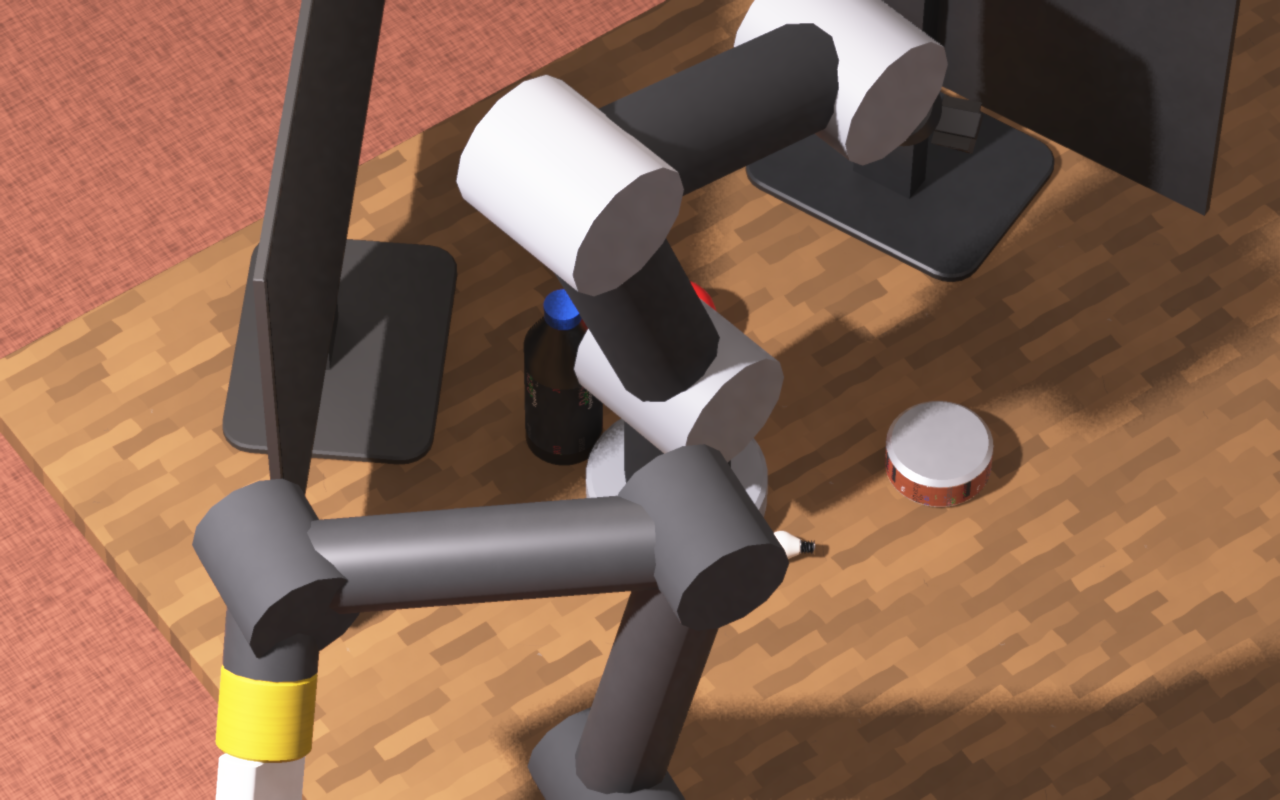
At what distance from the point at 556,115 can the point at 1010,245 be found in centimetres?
73.0

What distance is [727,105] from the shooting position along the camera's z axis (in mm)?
3763

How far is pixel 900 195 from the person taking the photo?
4.321 metres

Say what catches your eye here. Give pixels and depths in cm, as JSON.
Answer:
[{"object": "bottle", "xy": [558, 388], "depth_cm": 408.4}]

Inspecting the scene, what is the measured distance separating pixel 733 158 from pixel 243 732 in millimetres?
554

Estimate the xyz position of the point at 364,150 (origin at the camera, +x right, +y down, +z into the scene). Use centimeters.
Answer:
(-27.8, -25.2, 526.9)

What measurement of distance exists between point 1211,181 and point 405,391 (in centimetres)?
66.5

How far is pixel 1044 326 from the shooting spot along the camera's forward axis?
4253 millimetres

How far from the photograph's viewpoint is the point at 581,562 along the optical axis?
11.673ft

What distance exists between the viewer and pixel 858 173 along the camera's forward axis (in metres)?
4.335

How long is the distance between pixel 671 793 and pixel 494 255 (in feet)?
2.290

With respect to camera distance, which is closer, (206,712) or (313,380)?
(313,380)

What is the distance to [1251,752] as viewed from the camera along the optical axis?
157.72 inches

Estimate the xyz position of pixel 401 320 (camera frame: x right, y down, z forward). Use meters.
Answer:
(-0.194, -0.065, 4.240)

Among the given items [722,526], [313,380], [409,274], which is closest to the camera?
[722,526]

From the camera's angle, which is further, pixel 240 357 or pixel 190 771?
pixel 190 771

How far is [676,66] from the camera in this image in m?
4.417

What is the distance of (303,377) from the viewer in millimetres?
3942
